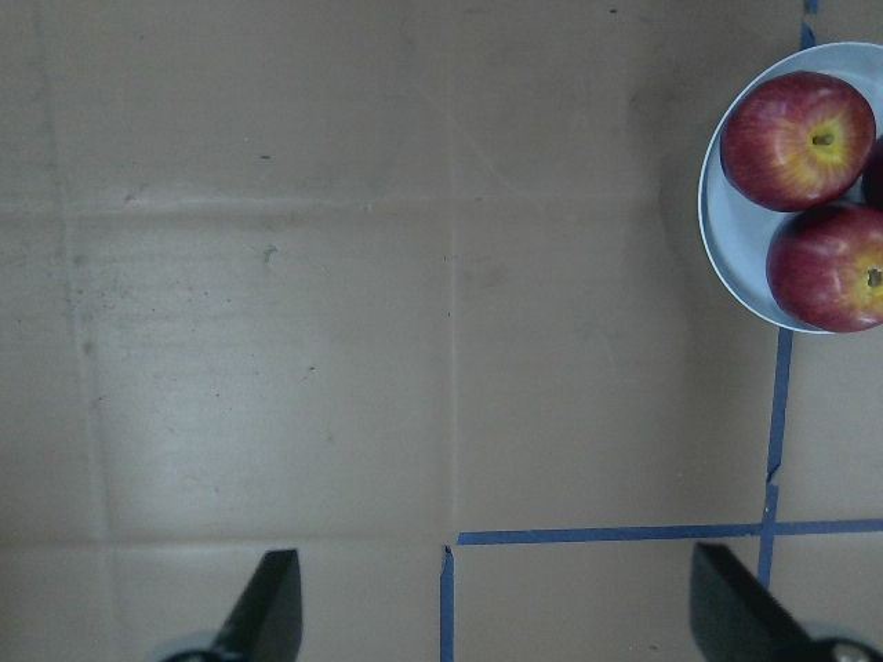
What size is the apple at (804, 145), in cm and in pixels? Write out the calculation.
Actual span ~ 7.8 cm
Edges: (740, 102), (856, 179)
Span in the image = sqrt((856 - 740)**2 + (179 - 102)**2) = 139 px
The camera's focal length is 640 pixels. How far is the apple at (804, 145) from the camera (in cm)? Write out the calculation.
Depth = focal length * actual span / span in the image = 640 * 7.8 / 139 = 35.9 cm
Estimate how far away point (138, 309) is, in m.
0.426
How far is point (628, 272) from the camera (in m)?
0.434
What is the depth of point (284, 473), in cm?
45.0
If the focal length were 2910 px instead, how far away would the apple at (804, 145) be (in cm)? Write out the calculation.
Depth = focal length * actual span / span in the image = 2910 * 7.8 / 139 = 163.3 cm
